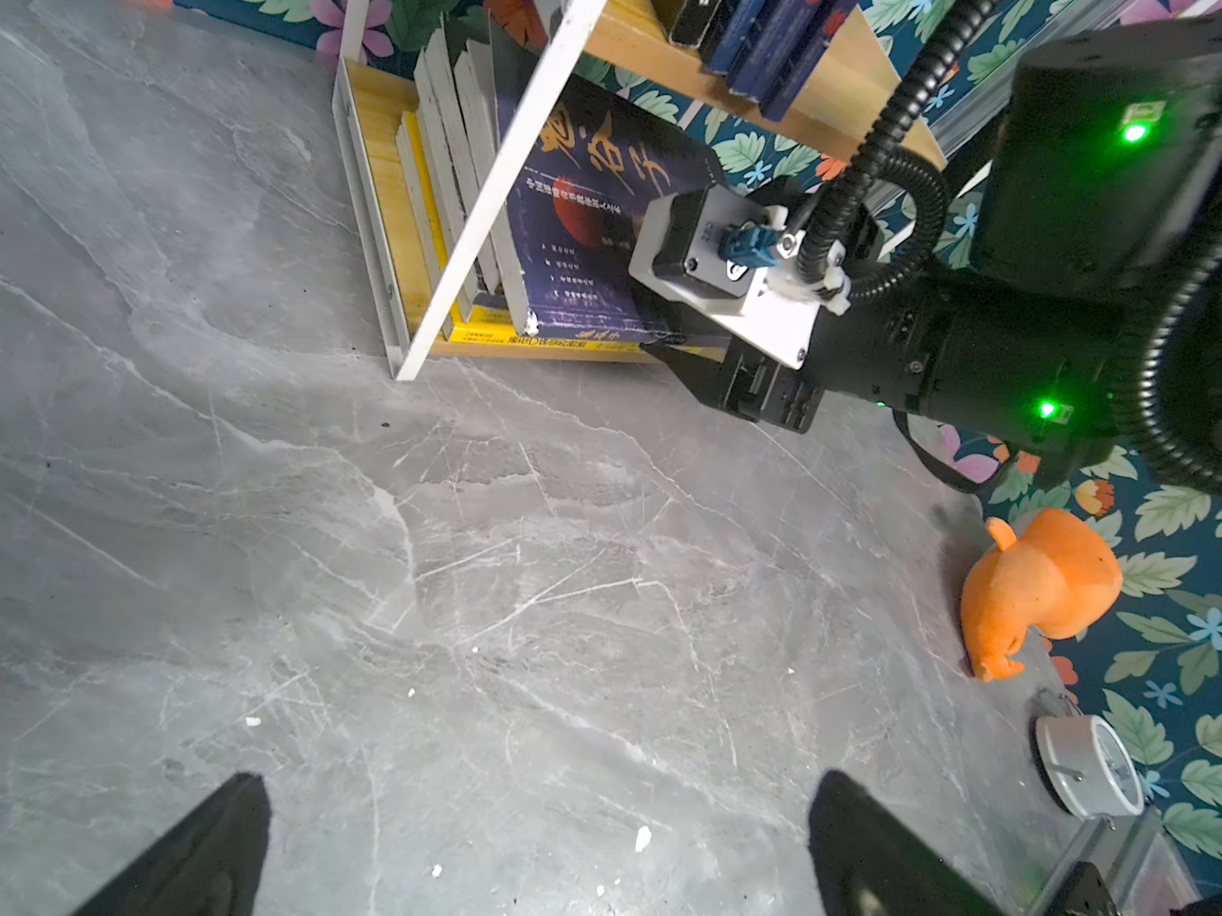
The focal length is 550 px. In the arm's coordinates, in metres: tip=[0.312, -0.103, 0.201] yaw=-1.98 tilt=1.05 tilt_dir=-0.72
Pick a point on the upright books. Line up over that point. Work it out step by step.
Upright books: pixel (459, 151)
Spot straight below the gripper: (327, 817)
Error right in the picture ~ -0.002 m
Error up in the picture ~ 0.290 m
Picture right, in the arm's axes = (cos(yaw), sin(yaw)) = (cos(-1.98), sin(-1.98)) = (-0.398, -0.917)
Picture up, in the arm's axes = (-sin(yaw), cos(yaw)) = (0.917, -0.398)
Move = error right * picture right + error up * picture up = -0.002 * (-0.398, -0.917) + 0.290 * (0.917, -0.398) = (0.267, -0.114) m
Goal = tip + move = (0.312, -0.103) + (0.267, -0.114) = (0.579, -0.217) m
Distance to move = sqrt(0.267**2 + (-0.114)**2) = 0.290 m
Lined up to begin with (within 0.02 m)? 0.290 >= 0.02, so no
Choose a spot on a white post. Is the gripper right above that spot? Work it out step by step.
White post: pixel (500, 181)
Spot straight below the gripper: (327, 817)
Error right in the picture ~ 0.001 m
Error up in the picture ~ 0.199 m
Picture right, in the arm's axes = (cos(yaw), sin(yaw)) = (cos(-1.98), sin(-1.98)) = (-0.398, -0.917)
Picture up, in the arm's axes = (-sin(yaw), cos(yaw)) = (0.917, -0.398)
Move = error right * picture right + error up * picture up = 0.001 * (-0.398, -0.917) + 0.199 * (0.917, -0.398) = (0.182, -0.080) m
Goal = tip + move = (0.312, -0.103) + (0.182, -0.080) = (0.494, -0.183) m
Distance to move = sqrt(0.182**2 + (-0.080)**2) = 0.199 m
Lined up (within 0.02 m)? 0.199 >= 0.02, so no
